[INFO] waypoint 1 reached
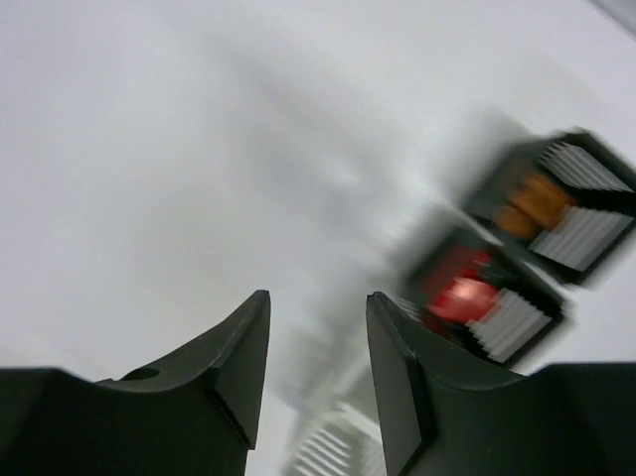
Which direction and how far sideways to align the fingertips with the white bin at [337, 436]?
1.6 cm right.
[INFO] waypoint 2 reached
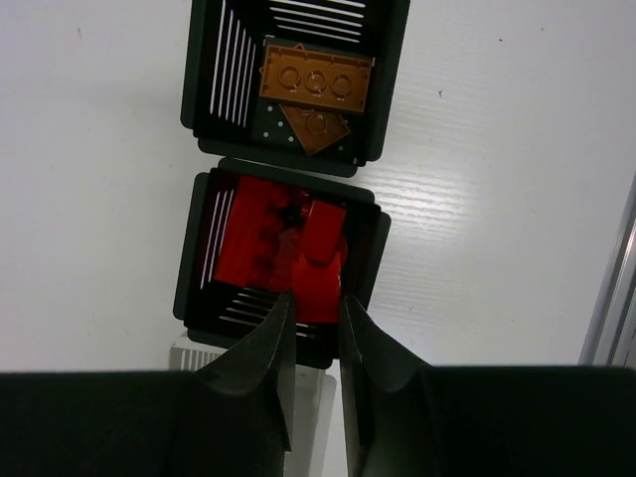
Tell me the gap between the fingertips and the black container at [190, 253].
The black container at [190, 253] is 6.4 cm away.
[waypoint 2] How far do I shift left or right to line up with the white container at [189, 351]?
Best guess: 6.2 cm left.
